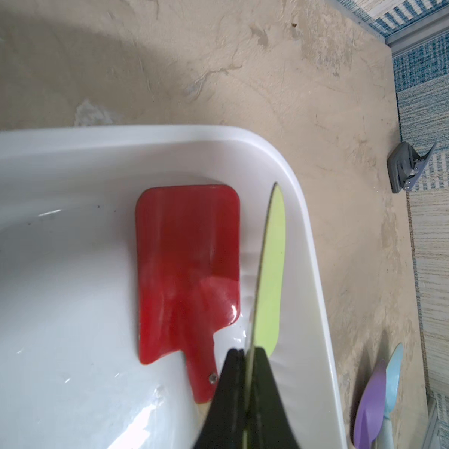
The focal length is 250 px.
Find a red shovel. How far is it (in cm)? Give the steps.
Position in the image: (188, 264)
Opposite edges: (187, 185), (187, 376)
Size in the image = 376 - 185 = 191 px
True size ≈ 10.7 cm
Depth = focal length * true size / size in the image = 250 * 10.7 / 191 = 14.0 cm
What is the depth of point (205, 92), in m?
0.18
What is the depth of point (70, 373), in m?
0.11
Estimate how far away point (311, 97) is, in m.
0.27
